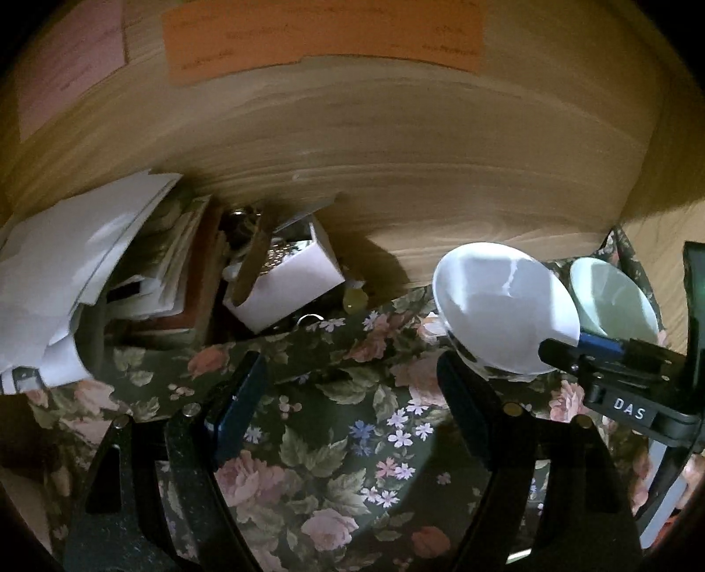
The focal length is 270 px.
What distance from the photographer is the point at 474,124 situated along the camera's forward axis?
0.161m

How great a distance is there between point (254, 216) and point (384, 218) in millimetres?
106

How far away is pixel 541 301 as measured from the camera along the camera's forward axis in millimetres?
214

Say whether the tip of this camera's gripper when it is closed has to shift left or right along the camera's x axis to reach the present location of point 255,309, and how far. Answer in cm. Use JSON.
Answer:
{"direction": "left", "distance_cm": 5.7}

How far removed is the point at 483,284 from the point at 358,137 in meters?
0.177

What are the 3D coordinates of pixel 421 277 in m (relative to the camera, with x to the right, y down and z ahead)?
(0.072, -0.007, 0.274)

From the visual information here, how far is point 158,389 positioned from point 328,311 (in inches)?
4.60

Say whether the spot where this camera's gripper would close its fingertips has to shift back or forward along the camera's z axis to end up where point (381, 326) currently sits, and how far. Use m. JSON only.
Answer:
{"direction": "forward", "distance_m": 0.061}

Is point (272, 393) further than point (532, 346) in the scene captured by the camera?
No

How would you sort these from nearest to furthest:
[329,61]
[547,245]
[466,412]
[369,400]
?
[466,412] → [329,61] → [369,400] → [547,245]

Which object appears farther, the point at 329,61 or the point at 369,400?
the point at 369,400

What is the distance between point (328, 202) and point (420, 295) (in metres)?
0.104

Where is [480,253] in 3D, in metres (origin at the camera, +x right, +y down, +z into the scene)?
(0.124, -0.029, 0.239)

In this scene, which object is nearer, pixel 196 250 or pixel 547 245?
pixel 196 250

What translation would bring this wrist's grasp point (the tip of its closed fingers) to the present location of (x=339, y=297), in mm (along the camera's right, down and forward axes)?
(-8, -25, 55)

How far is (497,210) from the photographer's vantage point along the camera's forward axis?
225mm

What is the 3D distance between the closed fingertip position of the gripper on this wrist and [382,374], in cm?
8.0

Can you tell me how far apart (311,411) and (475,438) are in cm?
13.6

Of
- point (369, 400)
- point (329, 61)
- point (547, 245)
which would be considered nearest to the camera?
point (329, 61)

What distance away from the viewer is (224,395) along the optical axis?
7.5cm

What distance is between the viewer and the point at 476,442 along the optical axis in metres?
0.066

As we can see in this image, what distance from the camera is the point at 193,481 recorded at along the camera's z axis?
4.3cm

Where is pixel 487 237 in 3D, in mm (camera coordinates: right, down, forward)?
(138, -47, 249)

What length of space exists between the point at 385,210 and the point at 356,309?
8.7 cm

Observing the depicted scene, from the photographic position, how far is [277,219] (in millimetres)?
158

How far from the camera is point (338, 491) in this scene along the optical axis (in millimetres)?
139

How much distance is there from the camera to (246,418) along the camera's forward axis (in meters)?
0.078
